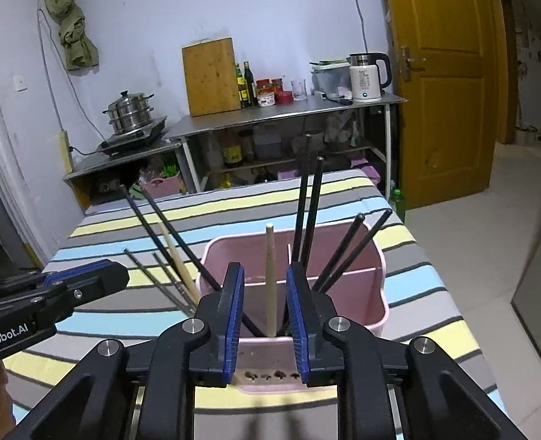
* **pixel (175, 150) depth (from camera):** 1.24 metres
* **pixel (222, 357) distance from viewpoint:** 0.07 metres
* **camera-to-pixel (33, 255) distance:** 1.15 metres
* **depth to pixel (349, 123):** 1.48 metres
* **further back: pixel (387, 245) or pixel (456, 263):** pixel (456, 263)
